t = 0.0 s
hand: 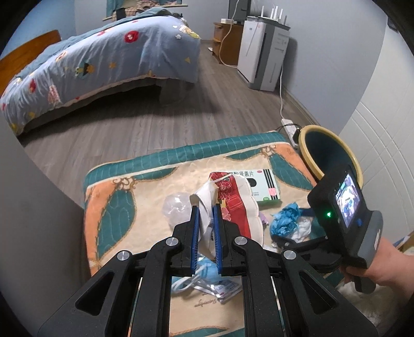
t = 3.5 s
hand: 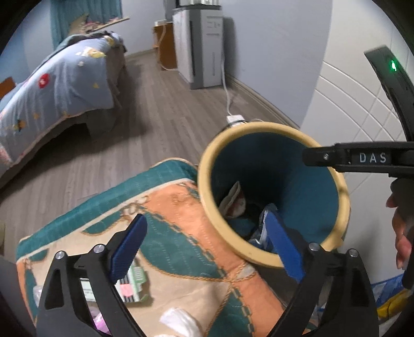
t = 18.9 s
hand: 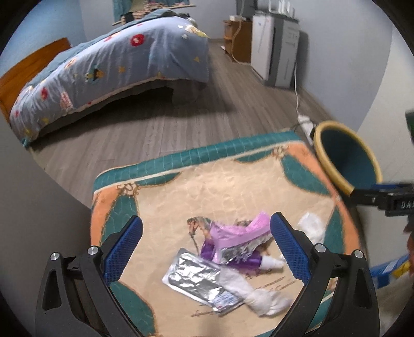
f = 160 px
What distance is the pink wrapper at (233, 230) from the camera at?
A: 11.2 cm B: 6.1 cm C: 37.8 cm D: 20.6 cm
D
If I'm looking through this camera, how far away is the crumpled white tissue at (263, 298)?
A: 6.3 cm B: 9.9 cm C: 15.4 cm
C
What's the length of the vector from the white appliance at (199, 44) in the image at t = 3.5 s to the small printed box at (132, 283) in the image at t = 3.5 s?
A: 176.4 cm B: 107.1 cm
B
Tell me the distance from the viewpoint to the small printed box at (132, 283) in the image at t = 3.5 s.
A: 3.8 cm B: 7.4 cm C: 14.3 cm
C
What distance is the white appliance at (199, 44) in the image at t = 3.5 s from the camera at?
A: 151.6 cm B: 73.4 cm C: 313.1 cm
B
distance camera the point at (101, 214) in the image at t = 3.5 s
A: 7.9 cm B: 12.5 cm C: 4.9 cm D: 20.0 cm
D
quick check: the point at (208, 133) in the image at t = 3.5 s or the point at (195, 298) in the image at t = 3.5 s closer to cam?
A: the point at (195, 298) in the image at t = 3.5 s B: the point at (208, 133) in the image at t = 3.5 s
A
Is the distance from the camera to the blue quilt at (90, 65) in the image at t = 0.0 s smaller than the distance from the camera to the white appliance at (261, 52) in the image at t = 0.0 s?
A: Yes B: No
A
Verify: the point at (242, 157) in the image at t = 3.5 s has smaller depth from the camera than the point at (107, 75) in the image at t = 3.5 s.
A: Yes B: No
A
